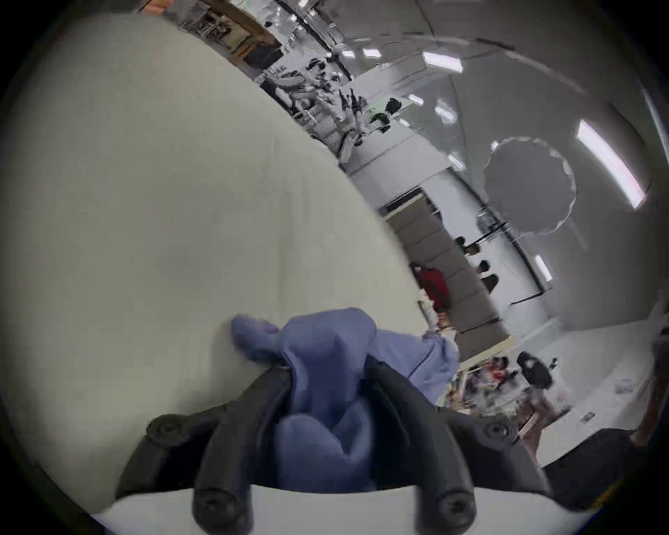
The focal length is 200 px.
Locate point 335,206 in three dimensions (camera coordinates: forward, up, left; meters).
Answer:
(0.395, 0.128, -0.001)

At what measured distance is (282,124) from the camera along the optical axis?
44.5 centimetres

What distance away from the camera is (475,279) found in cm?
96.0

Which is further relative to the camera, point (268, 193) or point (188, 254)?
point (268, 193)

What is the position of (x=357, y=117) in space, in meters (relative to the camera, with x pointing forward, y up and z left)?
(1.849, 1.743, -0.260)

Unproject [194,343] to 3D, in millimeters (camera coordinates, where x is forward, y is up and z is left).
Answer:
(65, -31, 58)

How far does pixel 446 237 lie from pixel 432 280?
34.9 cm

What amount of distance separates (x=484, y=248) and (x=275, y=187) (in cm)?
766.6

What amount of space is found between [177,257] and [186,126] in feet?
0.466

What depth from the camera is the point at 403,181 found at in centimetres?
279.3

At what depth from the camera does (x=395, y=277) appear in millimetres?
551

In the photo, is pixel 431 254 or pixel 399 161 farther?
pixel 399 161

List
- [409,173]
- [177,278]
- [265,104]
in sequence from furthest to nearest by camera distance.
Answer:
[409,173], [265,104], [177,278]

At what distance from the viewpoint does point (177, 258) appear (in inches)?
2.98

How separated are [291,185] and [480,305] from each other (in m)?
1.127

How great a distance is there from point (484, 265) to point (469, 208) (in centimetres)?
440.3

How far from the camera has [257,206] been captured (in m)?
0.157

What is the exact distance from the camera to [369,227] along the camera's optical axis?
0.620 metres

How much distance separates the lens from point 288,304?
0.129 meters

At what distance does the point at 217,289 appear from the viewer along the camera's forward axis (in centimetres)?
8.9

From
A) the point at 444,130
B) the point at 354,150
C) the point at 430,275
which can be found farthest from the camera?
the point at 444,130

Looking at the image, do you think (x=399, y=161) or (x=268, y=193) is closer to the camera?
(x=268, y=193)

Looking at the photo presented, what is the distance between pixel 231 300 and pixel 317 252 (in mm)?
127
